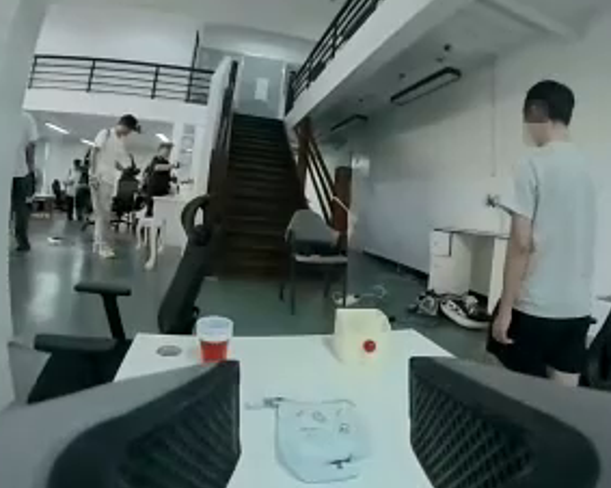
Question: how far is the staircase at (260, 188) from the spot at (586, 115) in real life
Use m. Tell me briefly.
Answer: About 3.89 m apart.

